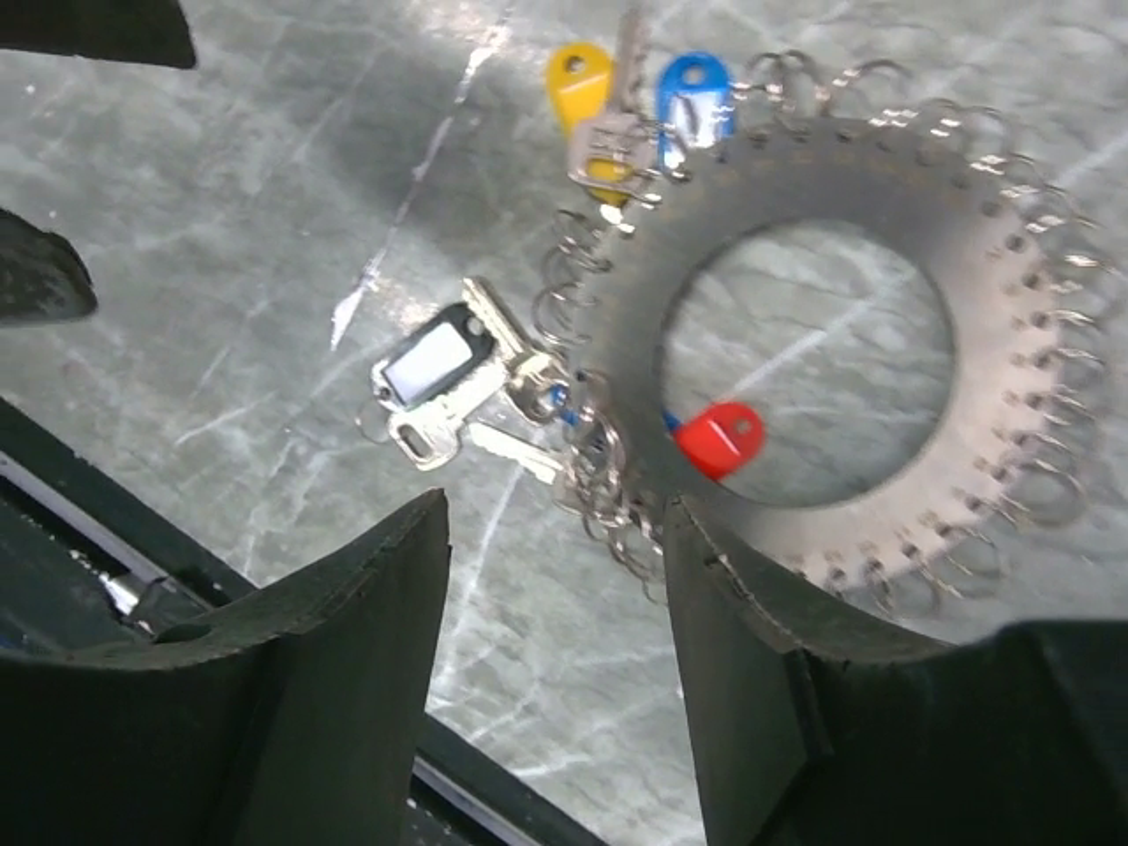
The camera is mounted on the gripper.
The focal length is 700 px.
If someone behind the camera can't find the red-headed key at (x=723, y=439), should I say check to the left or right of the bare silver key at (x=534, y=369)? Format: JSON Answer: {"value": "right"}
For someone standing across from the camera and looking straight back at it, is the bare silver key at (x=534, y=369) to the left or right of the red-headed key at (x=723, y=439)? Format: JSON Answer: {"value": "right"}
